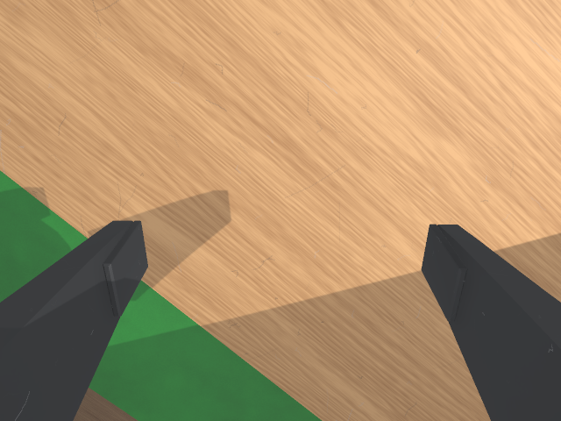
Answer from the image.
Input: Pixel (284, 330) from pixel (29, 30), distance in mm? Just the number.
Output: 227
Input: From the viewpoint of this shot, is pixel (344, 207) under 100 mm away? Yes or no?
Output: No.
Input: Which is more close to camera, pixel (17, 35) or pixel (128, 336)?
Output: pixel (17, 35)
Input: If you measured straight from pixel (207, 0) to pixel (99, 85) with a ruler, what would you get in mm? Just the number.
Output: 76
